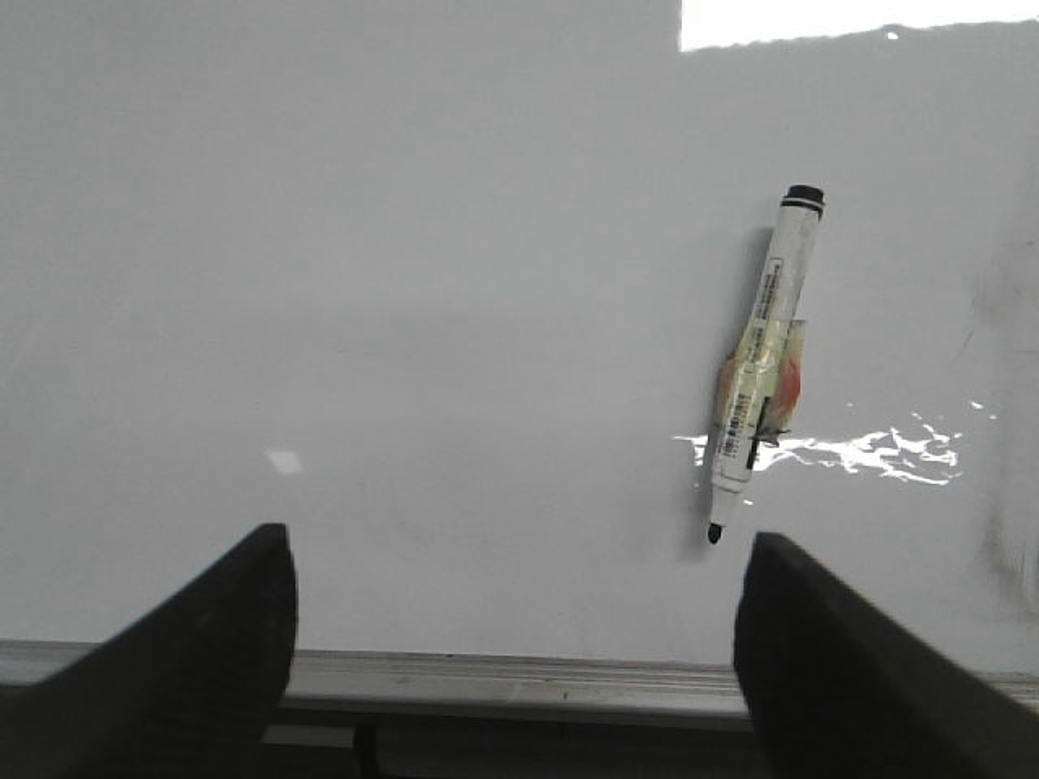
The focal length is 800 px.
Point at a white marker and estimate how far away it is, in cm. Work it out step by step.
Position in the image: (758, 388)
Endpoints: (730, 518), (804, 186)
Apparent size = √((804 − 730)² + (518 − 186)²) = 340 px
Actual size ≈ 13.2 cm
Depth = focal length × actual size ÷ apparent size = 800 × 13.2 ÷ 340 = 31.1 cm
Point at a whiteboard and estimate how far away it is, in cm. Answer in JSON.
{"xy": [380, 276], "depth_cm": 34.4}
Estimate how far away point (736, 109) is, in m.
0.328
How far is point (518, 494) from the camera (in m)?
0.331
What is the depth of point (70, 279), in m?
0.360
